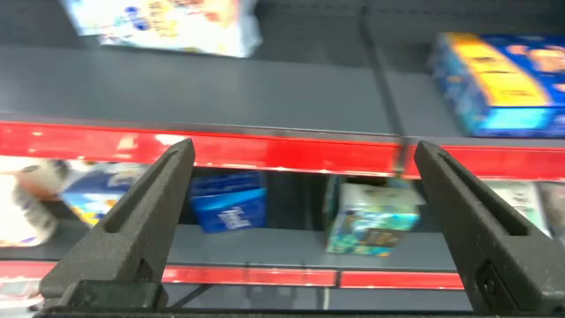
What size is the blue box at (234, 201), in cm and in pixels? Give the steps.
Real size ≈ 14.6 cm
Edge pixels: (192, 206), (264, 198)
Apparent size = √((264 − 192)² + (206 − 198)²) = 72 px
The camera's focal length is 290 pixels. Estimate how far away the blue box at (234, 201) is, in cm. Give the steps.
Distance from the camera = focal length × real size / apparent size = 290 × 14.6 / 72 = 58.8 cm
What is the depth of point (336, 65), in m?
0.40
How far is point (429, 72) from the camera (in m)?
0.40
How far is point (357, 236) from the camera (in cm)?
57.4
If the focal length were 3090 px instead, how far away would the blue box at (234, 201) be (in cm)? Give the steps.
Distance from the camera = focal length × real size / apparent size = 3090 × 14.6 / 72 = 626.6 cm
